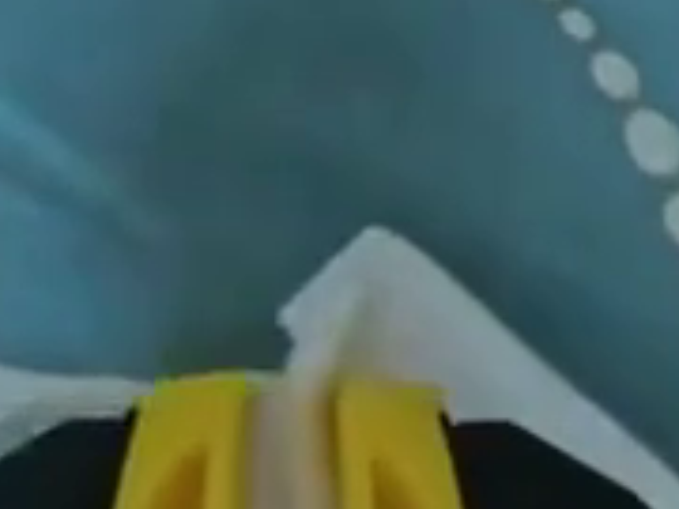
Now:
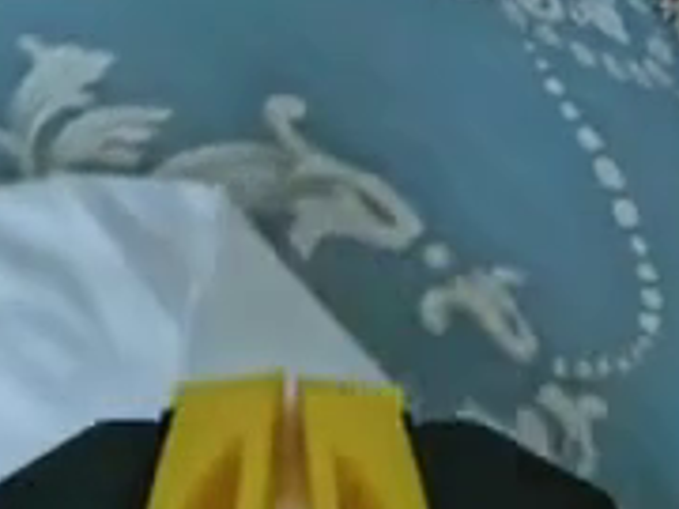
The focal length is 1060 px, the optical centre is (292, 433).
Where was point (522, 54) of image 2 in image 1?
out of view
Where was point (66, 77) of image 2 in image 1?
out of view
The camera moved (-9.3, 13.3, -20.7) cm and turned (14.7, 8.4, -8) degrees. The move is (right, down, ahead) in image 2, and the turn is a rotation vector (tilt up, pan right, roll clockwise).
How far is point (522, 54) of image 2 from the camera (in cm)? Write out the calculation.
In image 1: out of view, so can't triangulate
Estimated depth ≈ 51.1 cm
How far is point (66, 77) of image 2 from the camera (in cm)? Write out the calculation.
In image 1: out of view, so can't triangulate
Estimated depth ≈ 34.0 cm
